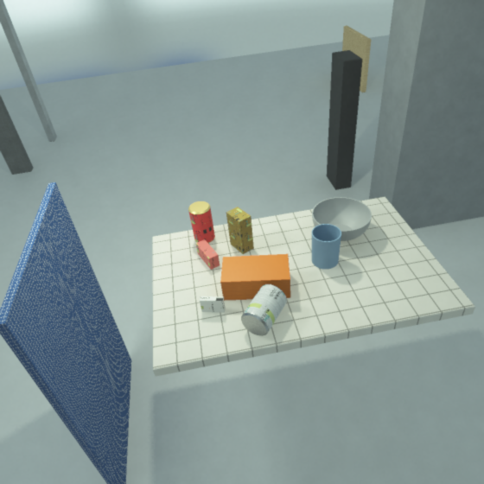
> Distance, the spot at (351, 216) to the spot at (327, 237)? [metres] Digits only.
0.170
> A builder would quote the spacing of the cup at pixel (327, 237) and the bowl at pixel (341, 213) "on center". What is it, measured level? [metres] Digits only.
0.137
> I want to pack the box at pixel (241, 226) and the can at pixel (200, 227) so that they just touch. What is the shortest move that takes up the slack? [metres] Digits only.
0.058
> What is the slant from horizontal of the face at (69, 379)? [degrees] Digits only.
90
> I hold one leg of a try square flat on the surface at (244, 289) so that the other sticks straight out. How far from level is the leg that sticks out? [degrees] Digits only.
0
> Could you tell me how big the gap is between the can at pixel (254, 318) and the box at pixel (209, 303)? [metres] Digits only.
0.068
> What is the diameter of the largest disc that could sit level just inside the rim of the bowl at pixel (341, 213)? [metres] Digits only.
0.167
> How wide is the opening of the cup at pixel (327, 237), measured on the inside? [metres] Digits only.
0.075
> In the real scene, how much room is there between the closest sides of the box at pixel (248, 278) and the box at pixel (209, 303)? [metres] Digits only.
0.027
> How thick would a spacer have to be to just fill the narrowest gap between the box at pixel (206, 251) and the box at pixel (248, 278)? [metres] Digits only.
0.044
